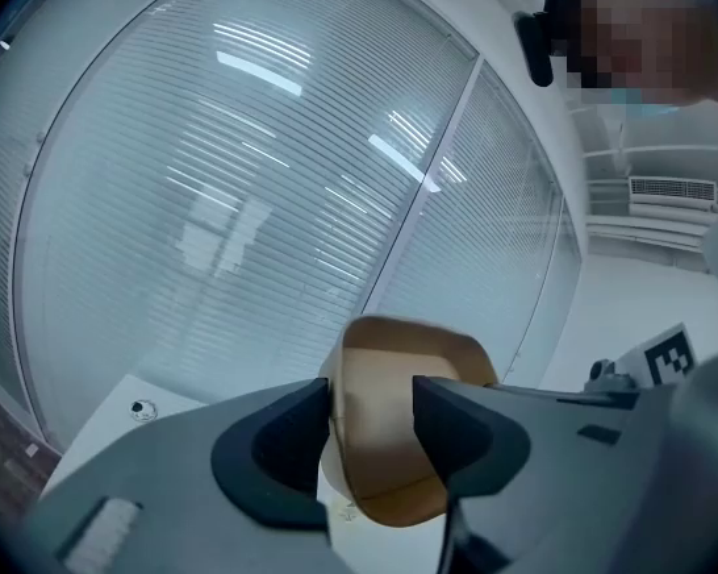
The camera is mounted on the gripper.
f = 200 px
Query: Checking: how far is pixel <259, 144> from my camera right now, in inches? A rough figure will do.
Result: 14 inches.
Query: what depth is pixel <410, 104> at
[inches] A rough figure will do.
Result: 18 inches.
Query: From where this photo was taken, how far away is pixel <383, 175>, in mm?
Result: 477 millimeters.
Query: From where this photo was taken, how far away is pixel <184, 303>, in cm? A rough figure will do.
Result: 36 centimeters.
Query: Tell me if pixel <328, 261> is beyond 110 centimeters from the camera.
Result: No.
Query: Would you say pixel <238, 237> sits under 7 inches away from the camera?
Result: No.
